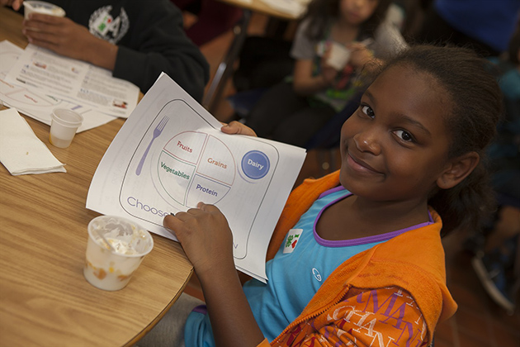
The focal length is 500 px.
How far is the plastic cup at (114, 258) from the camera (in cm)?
69.7
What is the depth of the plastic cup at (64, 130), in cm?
96.4
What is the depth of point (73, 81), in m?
1.21
